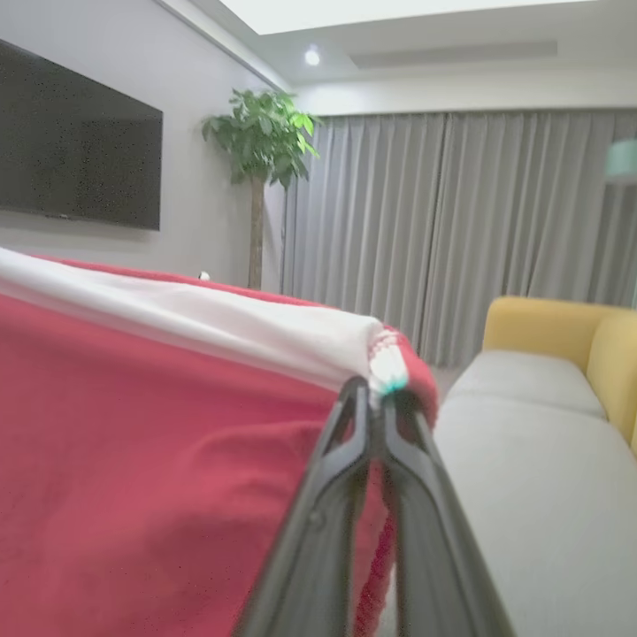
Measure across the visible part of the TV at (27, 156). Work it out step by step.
Physical span ≈ 71.2 cm
Edge pixels: (20, 211), (42, 59)
Span in the image = √((42 - 20)² + (211 - 59)²) = 154 px
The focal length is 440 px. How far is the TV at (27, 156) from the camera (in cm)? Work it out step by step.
Distance = focal length × physical span / span in the image = 440 × 71.2 / 154 = 203.4 cm
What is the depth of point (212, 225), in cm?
325.6
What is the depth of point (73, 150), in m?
2.148
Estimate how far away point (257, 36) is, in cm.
315.4
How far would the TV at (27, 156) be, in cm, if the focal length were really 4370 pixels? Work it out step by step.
Distance = focal length × physical span / span in the image = 4370 × 71.2 / 154 = 2020.4 cm
